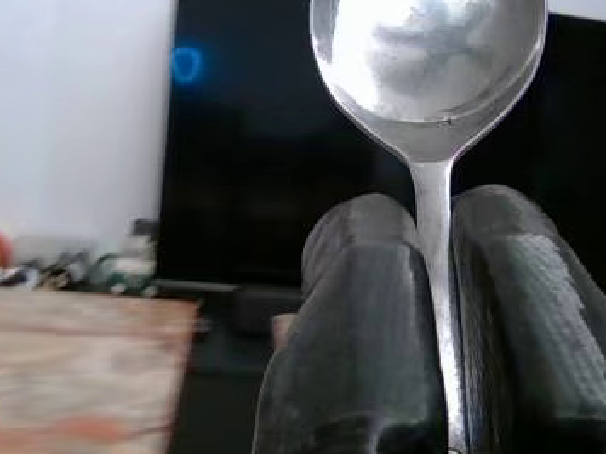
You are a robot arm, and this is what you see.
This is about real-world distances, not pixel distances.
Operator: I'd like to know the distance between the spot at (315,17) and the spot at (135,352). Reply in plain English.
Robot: Somewhere around 73.8 centimeters.
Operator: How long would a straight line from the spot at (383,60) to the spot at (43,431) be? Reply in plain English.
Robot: Roughly 53.3 centimeters in a straight line.
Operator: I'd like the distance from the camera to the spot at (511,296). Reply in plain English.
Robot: The depth is 7.0 centimeters.
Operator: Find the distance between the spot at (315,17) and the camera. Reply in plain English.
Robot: It's roughly 11.7 centimeters from the lens.
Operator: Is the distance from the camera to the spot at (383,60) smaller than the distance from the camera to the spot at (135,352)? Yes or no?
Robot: yes
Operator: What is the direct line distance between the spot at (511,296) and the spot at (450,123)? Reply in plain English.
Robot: Roughly 4.7 centimeters.
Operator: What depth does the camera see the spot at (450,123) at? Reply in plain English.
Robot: Roughly 11.0 centimeters.
